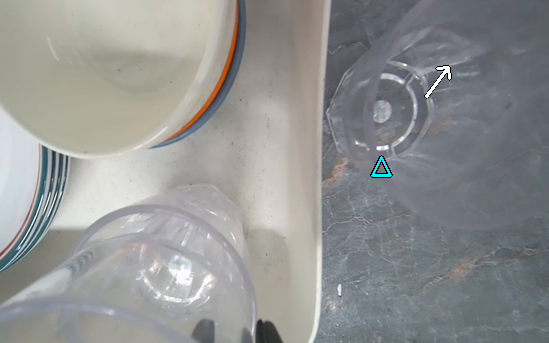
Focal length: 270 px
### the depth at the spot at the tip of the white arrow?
The camera is separated from the spot at the tip of the white arrow by 19.4 centimetres.

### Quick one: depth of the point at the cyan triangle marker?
The point at the cyan triangle marker appears at a camera distance of 20.1 centimetres.

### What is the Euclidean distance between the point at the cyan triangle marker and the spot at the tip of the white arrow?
The segment joining the point at the cyan triangle marker and the spot at the tip of the white arrow has a length of 6.9 centimetres.

